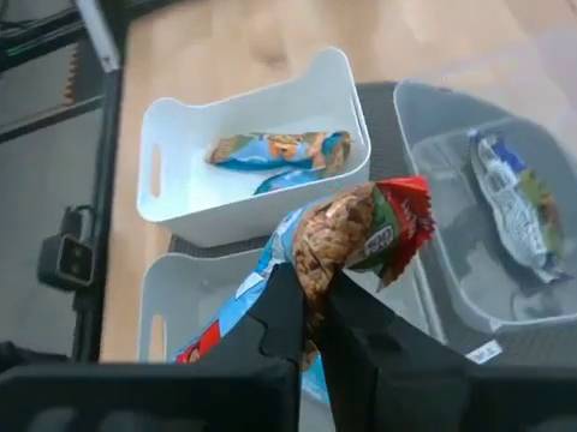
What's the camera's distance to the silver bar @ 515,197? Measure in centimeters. About 30.3 centimeters from the camera.
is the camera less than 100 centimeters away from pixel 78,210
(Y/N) Y
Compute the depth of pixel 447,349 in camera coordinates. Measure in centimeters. Somewhere near 6.2 centimeters.
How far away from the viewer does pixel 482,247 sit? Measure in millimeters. Close to 316 millimeters.
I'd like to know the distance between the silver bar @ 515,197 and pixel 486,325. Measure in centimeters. approx 10.0 centimeters
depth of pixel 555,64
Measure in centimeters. Maybe 37.5 centimeters.
